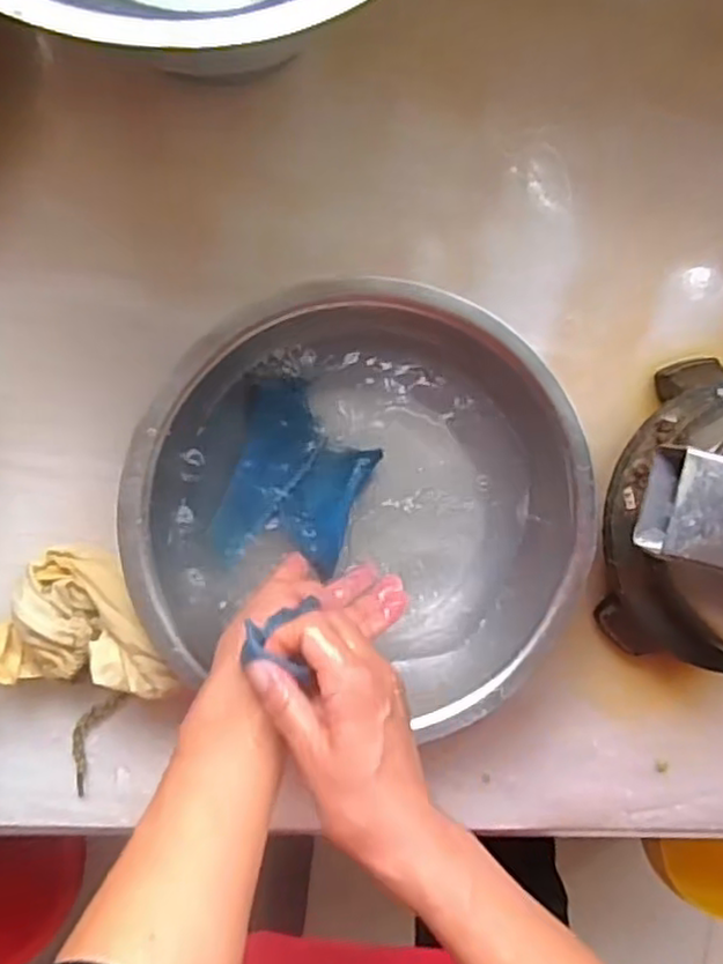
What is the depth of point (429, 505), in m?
0.518
